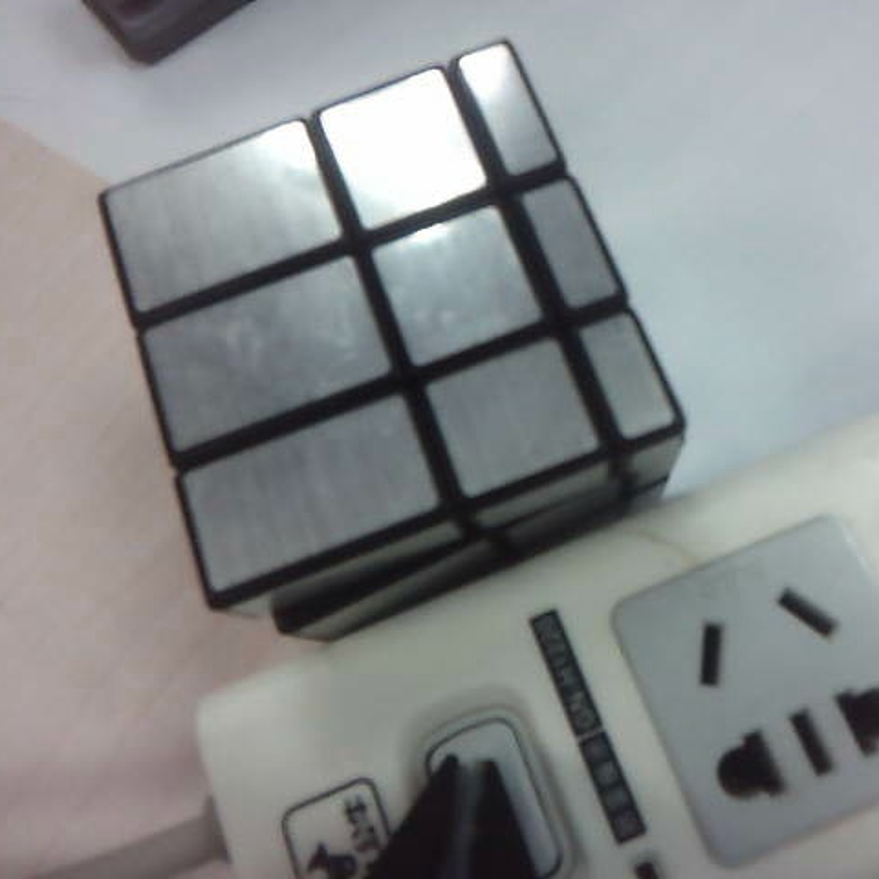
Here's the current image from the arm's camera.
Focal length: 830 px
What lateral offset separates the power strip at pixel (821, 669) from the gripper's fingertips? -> right by 4.4 centimeters
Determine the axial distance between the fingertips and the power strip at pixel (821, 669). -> around 1.5 centimeters
